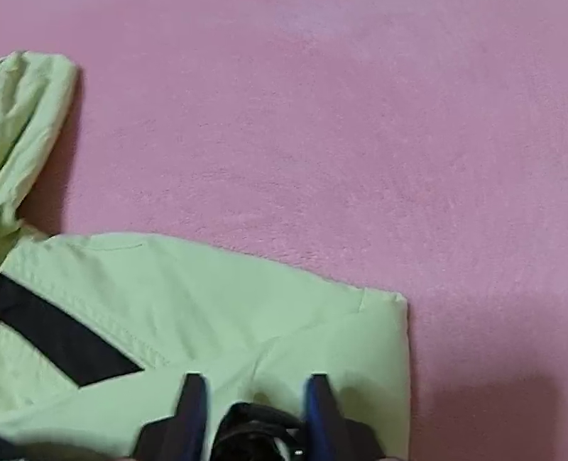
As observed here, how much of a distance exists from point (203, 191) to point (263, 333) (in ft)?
0.294

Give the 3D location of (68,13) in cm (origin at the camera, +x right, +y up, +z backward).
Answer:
(-22.0, 23.5, -37.7)

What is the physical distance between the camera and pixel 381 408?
14.4cm

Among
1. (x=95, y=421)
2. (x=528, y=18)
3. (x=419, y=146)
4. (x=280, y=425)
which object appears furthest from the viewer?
(x=528, y=18)

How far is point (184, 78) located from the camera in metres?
0.279

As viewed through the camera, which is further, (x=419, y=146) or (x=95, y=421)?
(x=419, y=146)

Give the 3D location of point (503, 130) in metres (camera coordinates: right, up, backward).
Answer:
(0.118, 0.056, -0.210)

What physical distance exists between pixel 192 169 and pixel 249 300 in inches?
3.57

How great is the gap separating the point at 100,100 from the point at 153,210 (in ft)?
0.395

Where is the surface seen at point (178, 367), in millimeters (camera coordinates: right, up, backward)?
(-45, -58, -174)

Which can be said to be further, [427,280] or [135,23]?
[135,23]

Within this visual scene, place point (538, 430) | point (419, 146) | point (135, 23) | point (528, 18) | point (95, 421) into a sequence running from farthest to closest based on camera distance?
point (135, 23), point (528, 18), point (419, 146), point (95, 421), point (538, 430)

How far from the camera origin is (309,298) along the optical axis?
18.6 centimetres

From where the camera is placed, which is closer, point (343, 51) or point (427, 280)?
point (427, 280)

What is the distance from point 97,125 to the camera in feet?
0.913

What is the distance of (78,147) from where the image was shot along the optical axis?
0.272m

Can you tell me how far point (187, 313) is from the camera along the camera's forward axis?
0.615 feet

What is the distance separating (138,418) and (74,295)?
0.243ft

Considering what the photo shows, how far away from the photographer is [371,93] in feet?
0.781

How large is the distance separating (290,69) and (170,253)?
139 millimetres

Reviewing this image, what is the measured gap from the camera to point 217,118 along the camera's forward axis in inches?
10.00

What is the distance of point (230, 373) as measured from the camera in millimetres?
165

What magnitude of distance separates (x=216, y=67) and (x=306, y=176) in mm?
114
